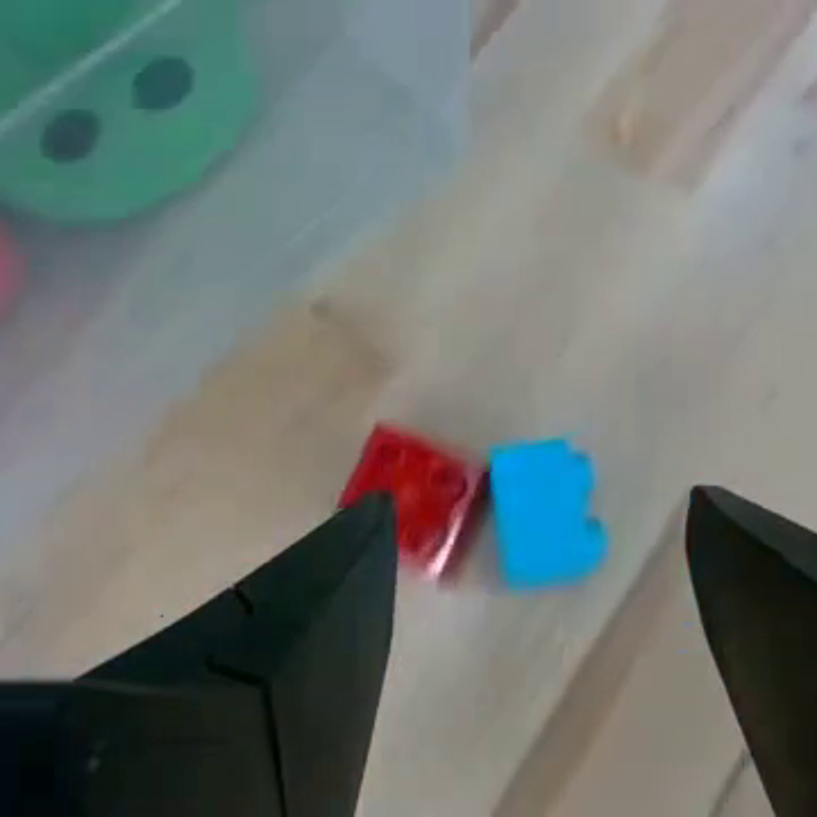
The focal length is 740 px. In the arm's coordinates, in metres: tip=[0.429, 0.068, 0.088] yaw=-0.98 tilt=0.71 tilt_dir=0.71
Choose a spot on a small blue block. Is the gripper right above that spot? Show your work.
Small blue block: pixel (541, 516)
Going straight down, the gripper lands at: (560, 581)
Gap right in the picture ~ -0.004 m
Gap up in the picture ~ 0.014 m
Picture right, in the arm's axes = (cos(yaw), sin(yaw)) = (cos(-0.98), sin(-0.98)) = (0.557, -0.830)
Picture up, in the arm's axes = (-sin(yaw), cos(yaw)) = (0.830, 0.557)
Move = gap right * picture right + gap up * picture up = -0.004 * (0.557, -0.830) + 0.014 * (0.830, 0.557) = (0.009, 0.011) m
Target = tip + move = (0.429, 0.068) + (0.009, 0.011) = (0.438, 0.079) m
Distance to move = sqrt(0.009**2 + 0.011**2) = 0.014 m
Lined up (within 0.02 m)? 0.014 < 0.02, so yes
